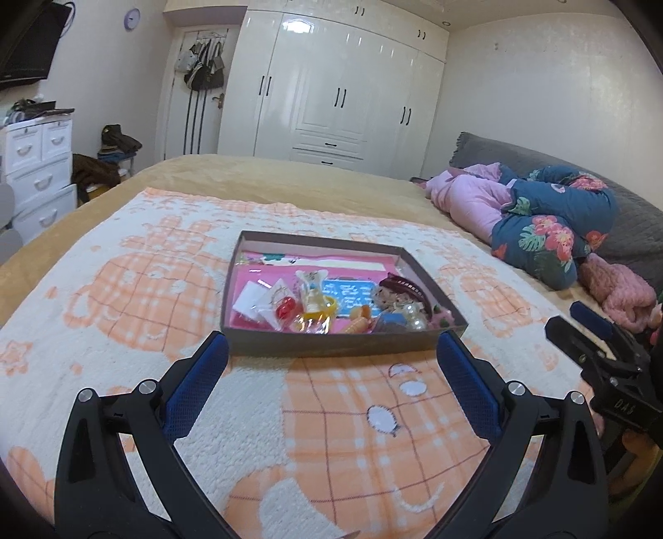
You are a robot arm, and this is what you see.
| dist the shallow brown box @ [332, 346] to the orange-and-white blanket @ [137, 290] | 10.2in. |
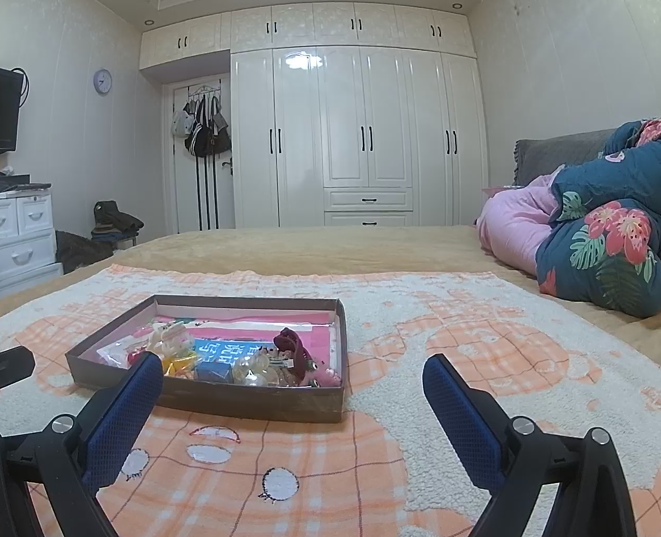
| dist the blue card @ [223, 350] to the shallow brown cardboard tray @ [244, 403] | 5.2in. |
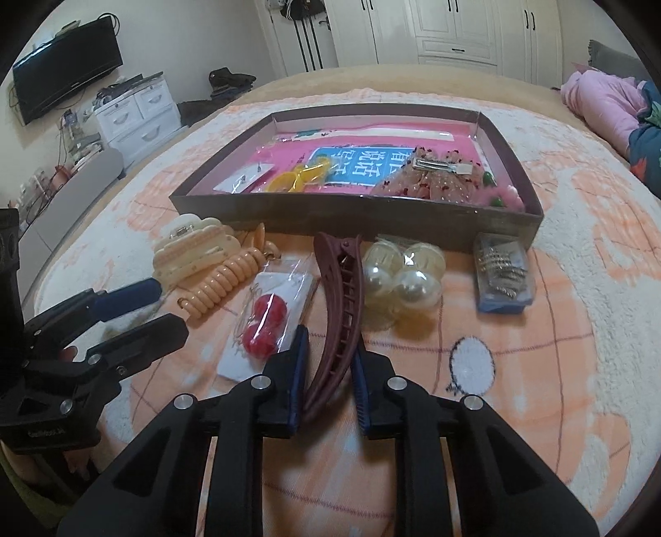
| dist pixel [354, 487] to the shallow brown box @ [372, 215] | 5.7in. |
